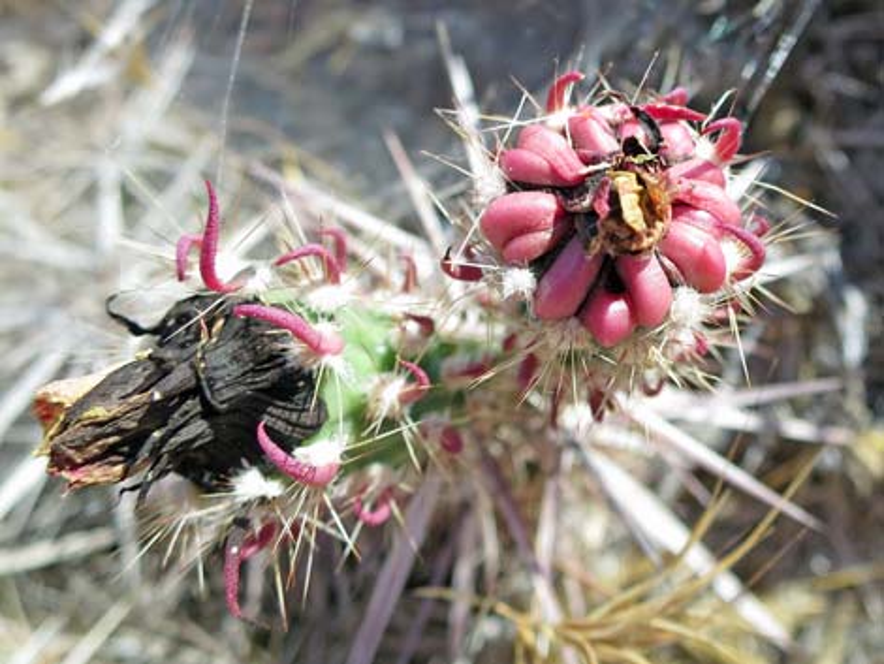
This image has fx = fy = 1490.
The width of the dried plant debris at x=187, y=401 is 1.9 cm.
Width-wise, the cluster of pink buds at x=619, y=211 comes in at 2.9 cm.
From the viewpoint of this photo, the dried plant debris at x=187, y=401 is 16.0 cm away.
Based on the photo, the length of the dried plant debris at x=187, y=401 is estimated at 3.0 cm.
